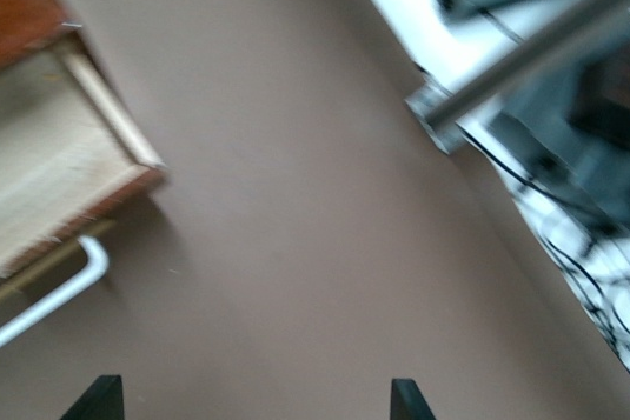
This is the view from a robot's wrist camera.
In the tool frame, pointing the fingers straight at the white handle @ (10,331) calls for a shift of 20.5 cm to the left and 4.4 cm down.
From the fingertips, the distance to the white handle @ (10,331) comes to 27.8 cm.
